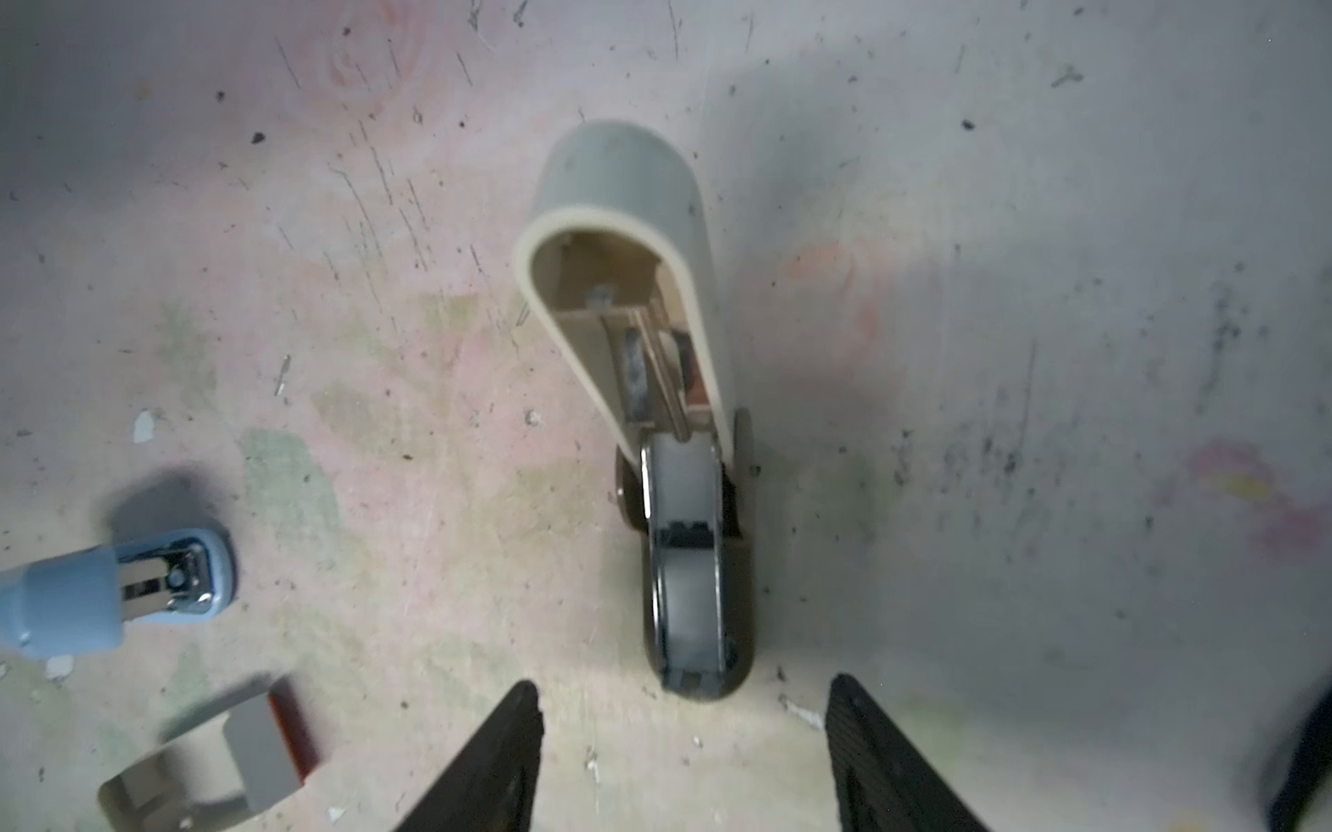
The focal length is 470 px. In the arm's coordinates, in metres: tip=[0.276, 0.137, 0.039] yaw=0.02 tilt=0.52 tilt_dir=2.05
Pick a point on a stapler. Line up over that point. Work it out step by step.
Stapler: pixel (685, 562)
Going straight down, the gripper lands at: (685, 673)
Error right in the image ≈ 0.000 m
Error up in the image ≈ 0.024 m
Image right, in the arm's axes = (cos(yaw), sin(yaw)) = (cos(0.02), sin(0.02)) = (1.000, 0.020)
Image up, in the arm's axes = (-sin(yaw), cos(yaw)) = (-0.020, 1.000)
Move = error right × image right + error up × image up = 0.000 × (1.000, 0.020) + 0.024 × (-0.020, 1.000) = (0.000, 0.024) m
Target = tip + move = (0.276, 0.137) + (0.000, 0.024) = (0.276, 0.161) m
Distance to move = √(0.000² + 0.024²) = 0.024 m
Lined up already (within 0.02 m)? 0.024 ≥ 0.02, so no
